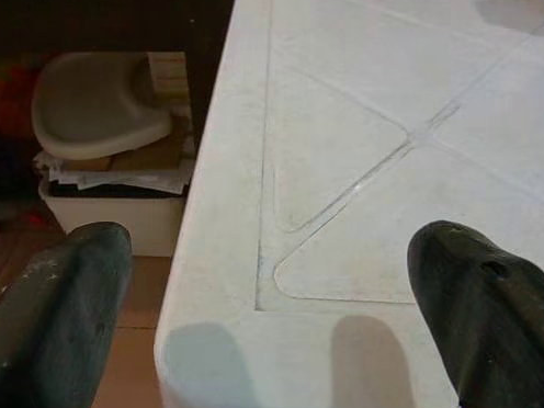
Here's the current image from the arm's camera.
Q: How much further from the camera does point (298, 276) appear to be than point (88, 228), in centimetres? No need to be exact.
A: The depth gap between point (88, 228) and the farther point (298, 276) is 5 centimeters.
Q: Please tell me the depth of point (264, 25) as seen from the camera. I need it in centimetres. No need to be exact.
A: Point (264, 25) sits 30 centimeters from the camera.
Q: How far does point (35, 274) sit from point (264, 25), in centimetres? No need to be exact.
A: From point (264, 25) to point (35, 274) it is 26 centimeters.
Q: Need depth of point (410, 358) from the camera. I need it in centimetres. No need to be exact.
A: From where the picture was taken, point (410, 358) is about 12 centimeters away.
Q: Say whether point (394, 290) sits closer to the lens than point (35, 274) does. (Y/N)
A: N
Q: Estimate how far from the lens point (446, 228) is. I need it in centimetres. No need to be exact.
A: Seen from the camera, point (446, 228) lies at a depth of 10 centimeters.
